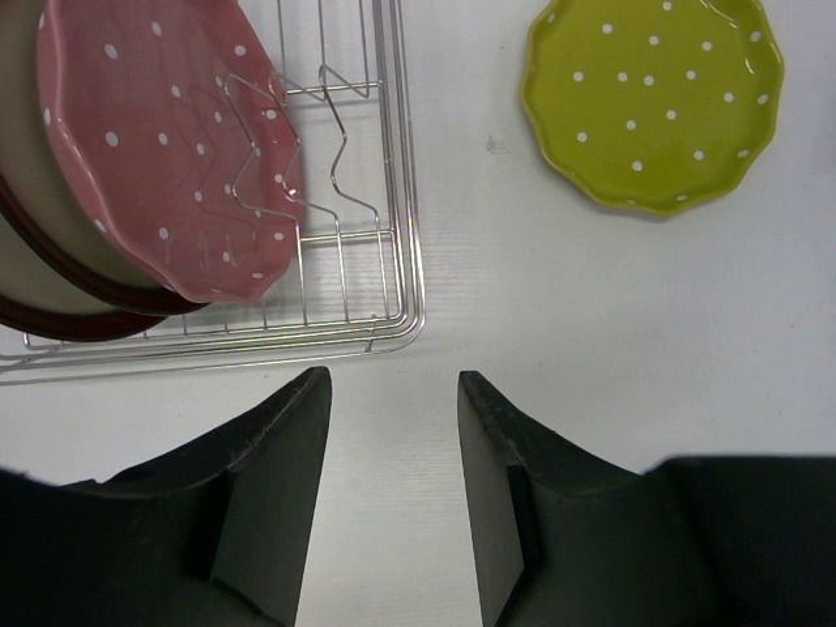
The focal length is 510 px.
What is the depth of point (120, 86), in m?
0.241
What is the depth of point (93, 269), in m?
0.253
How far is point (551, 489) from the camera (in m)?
0.062
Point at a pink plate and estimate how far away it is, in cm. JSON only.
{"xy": [149, 140], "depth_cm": 25.8}
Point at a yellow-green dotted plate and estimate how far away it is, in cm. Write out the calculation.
Location: (651, 94)
Edge pixels: (525, 107), (776, 107)
Apparent size = 776 - 525 = 251 px
Actual size ≈ 18.8 cm
Depth = focal length · actual size / apparent size = 510 · 18.8 / 251 = 38.2 cm
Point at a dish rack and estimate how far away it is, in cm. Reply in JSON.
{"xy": [349, 299], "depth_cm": 39.5}
